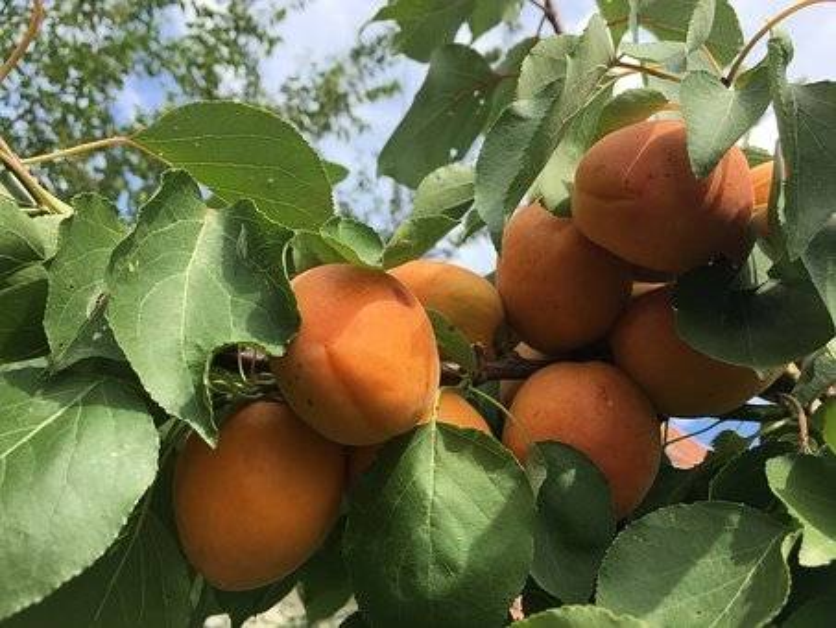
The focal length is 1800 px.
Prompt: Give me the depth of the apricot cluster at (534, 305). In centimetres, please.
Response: Looking through the camera, the apricot cluster at (534, 305) is about 55.3 centimetres away.

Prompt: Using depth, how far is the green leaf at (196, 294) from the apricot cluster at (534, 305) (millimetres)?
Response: Taking depth into account, the green leaf at (196, 294) and the apricot cluster at (534, 305) are 128 millimetres apart.

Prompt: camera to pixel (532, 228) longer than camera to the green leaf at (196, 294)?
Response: yes

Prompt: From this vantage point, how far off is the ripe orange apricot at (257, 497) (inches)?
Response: The ripe orange apricot at (257, 497) has a depth from the camera of 19.1 inches.

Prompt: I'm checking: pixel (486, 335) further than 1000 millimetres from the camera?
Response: no

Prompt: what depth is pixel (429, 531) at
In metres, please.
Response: In camera coordinates, pixel (429, 531) has a depth of 0.475 metres.

